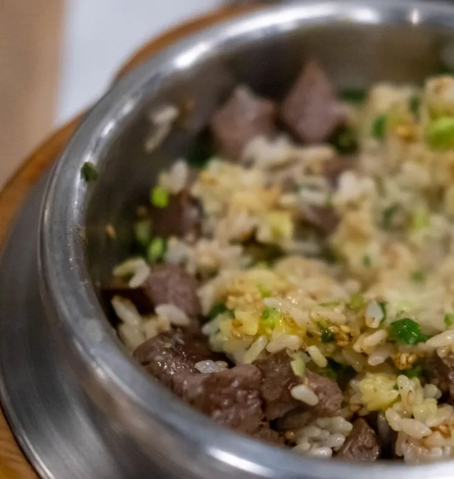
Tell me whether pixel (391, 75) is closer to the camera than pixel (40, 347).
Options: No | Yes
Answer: No
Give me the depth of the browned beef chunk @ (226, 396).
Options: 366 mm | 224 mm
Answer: 224 mm
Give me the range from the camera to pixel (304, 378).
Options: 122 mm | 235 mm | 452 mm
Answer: 235 mm
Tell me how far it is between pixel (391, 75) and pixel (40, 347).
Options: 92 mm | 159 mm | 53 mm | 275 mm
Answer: 159 mm
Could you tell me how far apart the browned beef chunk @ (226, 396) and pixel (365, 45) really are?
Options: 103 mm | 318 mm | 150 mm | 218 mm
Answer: 150 mm
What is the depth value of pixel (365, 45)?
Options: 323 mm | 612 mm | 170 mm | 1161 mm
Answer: 323 mm
